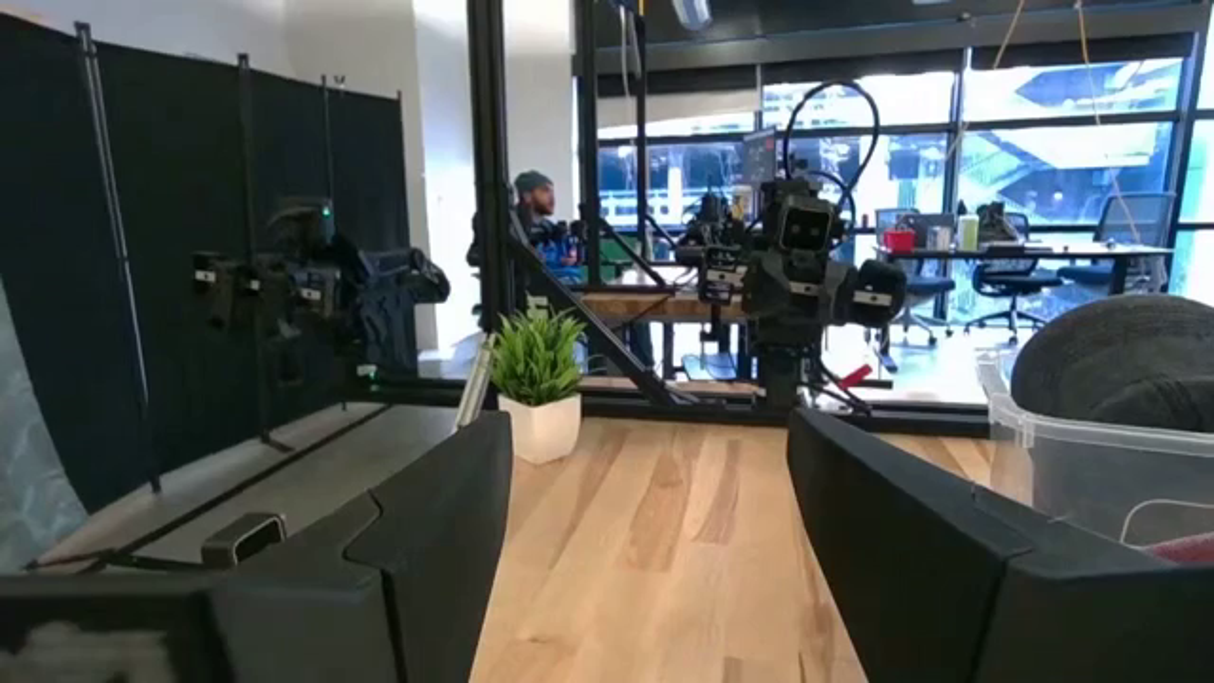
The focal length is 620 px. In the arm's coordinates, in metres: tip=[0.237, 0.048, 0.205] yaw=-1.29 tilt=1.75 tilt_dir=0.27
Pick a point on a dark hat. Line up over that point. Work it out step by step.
Dark hat: at (1114, 367)
Spot straight below the gripper: below the picture
Offset right in the picture: about 0.321 m
Offset up in the picture: about 0.290 m
Picture right, in the arm's axes = (cos(yaw), sin(yaw)) = (cos(-1.29), sin(-1.29)) = (0.277, -0.961)
Picture up, in the arm's axes = (-sin(yaw), cos(yaw)) = (0.961, 0.277)
Move = offset right * picture right + offset up * picture up = 0.321 * (0.277, -0.961) + 0.290 * (0.961, 0.277) = (0.368, -0.228) m
Goal = tip + move = (0.237, 0.048) + (0.368, -0.228) = (0.605, -0.180) m
Length of the move = sqrt(0.368^2 + (-0.228)^2) = 0.433 m
Lined up to begin with (within 0.02 m)? 0.433 >= 0.02, so no
